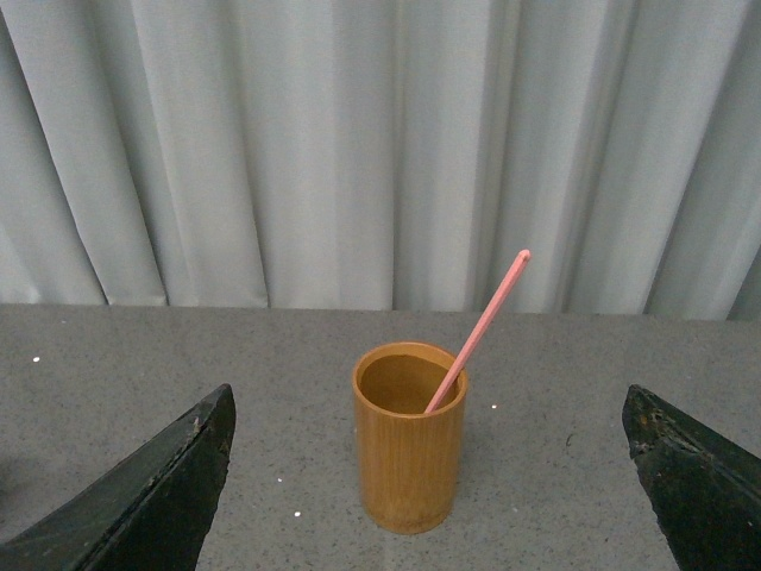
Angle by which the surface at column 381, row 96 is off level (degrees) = 88 deg
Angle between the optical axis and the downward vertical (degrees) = 60 deg
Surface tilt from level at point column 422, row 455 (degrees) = 89 deg
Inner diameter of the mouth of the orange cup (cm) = 7.5 centimetres
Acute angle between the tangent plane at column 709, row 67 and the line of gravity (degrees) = 1 deg
